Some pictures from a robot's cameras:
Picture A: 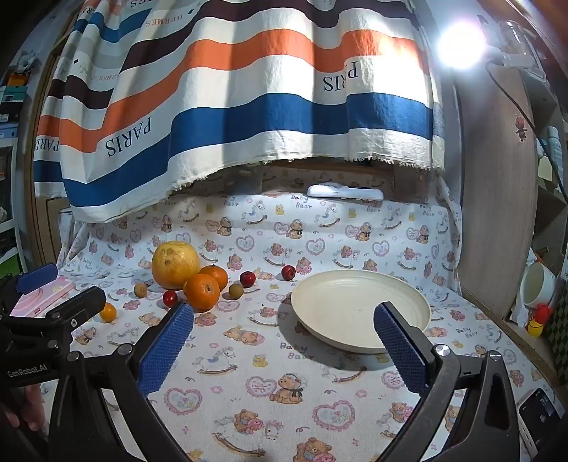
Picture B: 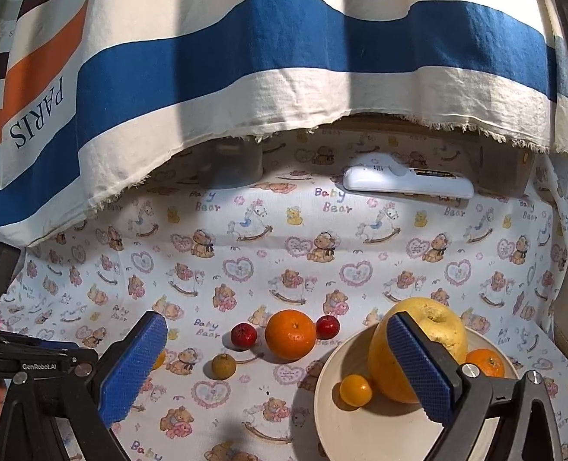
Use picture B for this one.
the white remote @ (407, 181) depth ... 0.230m
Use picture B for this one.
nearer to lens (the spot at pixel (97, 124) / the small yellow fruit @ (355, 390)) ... the spot at pixel (97, 124)
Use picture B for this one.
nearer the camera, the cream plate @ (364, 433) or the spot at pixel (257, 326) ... the cream plate @ (364, 433)
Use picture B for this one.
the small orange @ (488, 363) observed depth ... 0.153m
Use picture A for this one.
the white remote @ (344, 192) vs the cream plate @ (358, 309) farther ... the white remote
